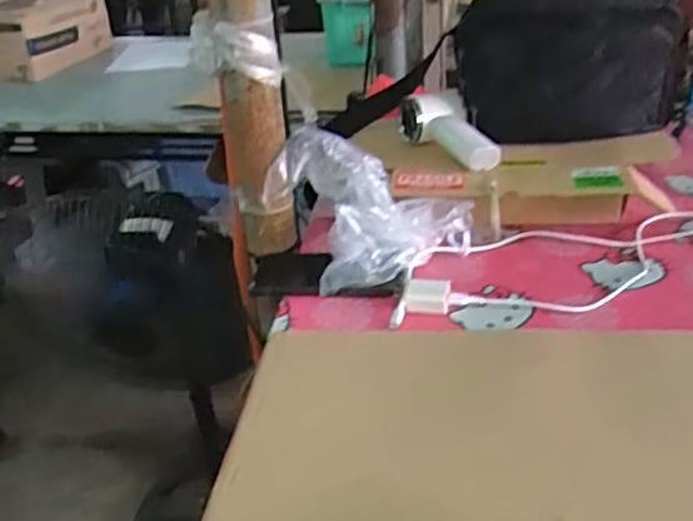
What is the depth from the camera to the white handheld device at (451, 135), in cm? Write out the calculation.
Edge pixels: (401, 103), (501, 149)
Actual size parallel to the image plane ≈ 13.4 cm
Size in pixels = √((501 - 401)² + (149 - 103)²) = 110 px
Focal length ≈ 720 px
Depth = focal length · actual size / size in pixels = 720 · 13.4 / 110 = 87.7 cm
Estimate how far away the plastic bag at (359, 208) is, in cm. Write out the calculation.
Edge pixels: (282, 149), (461, 239)
Actual size parallel to the image plane ≈ 21.8 cm
Size in pixels = √((461 - 282)² + (239 - 149)²) = 200 px
Depth = focal length · actual size / size in pixels = 720 · 21.8 / 200 = 78.5 cm
